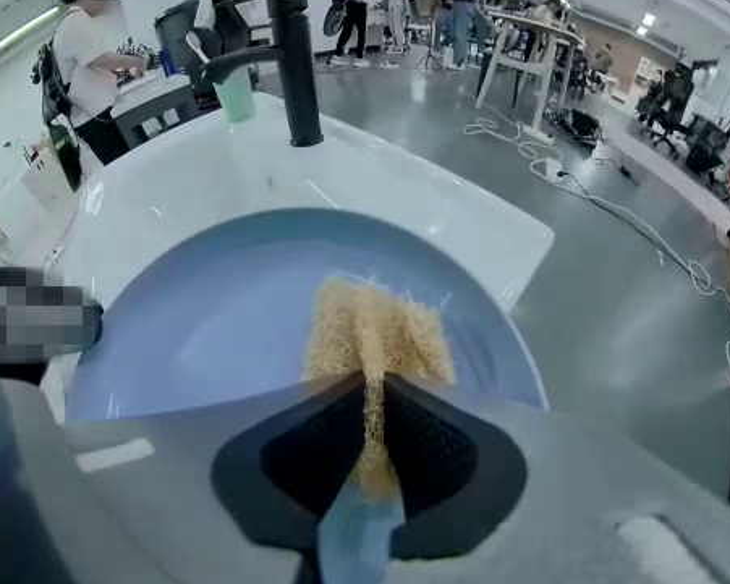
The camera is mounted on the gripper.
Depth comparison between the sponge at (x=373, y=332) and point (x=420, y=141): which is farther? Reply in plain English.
From the camera's viewpoint, the farther of the sponge at (x=373, y=332) and point (x=420, y=141) is point (x=420, y=141).
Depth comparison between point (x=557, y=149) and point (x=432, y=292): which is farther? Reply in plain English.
From the camera's viewpoint, the farther of point (x=557, y=149) and point (x=432, y=292) is point (x=557, y=149).
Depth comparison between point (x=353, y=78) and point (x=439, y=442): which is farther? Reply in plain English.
From the camera's viewpoint, the farther of point (x=353, y=78) and point (x=439, y=442) is point (x=353, y=78).
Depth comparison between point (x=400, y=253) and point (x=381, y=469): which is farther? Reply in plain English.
From the camera's viewpoint, the farther of point (x=400, y=253) and point (x=381, y=469) is point (x=400, y=253).
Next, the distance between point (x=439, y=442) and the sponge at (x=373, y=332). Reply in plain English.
Going straight from point (x=439, y=442) to the sponge at (x=373, y=332) covers 5.7 centimeters.
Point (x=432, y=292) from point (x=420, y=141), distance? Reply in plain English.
Between point (x=432, y=292) and point (x=420, y=141), the distance is 142.6 centimeters.
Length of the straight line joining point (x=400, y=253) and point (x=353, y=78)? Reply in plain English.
Taking depth into account, point (x=400, y=253) and point (x=353, y=78) are 292.0 centimeters apart.
